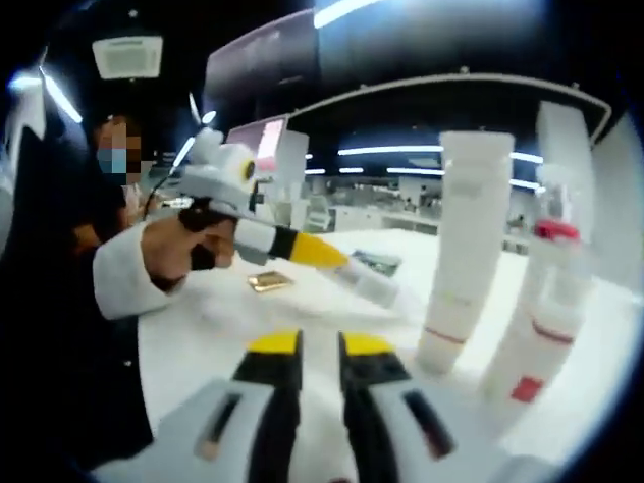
Please report the distance between the lens and the tall tube at pixel x=464, y=252. A rough figure will do.
approximately 121 mm

Is the spot at x=203, y=183 farther from the camera than the spot at x=304, y=381, or is it the other way around?
the spot at x=203, y=183

Find the distance between the spot at x=349, y=166 and the camera. A rough figure will do.
approximately 5244 mm

quick q: the spot at x=148, y=284 farther from cam than the spot at x=270, y=347? (yes/no)
yes

What depth would a depth sensor at the camera report for the spot at x=391, y=145? A rough figure will do.
approximately 4559 mm

distance the spot at x=148, y=284 and the tall tube at pixel x=464, y=252
A rough figure will do.
approximately 276 mm

The spot at x=391, y=145 is how far from the spot at x=445, y=133? A rough figure will do.
approximately 5200 mm

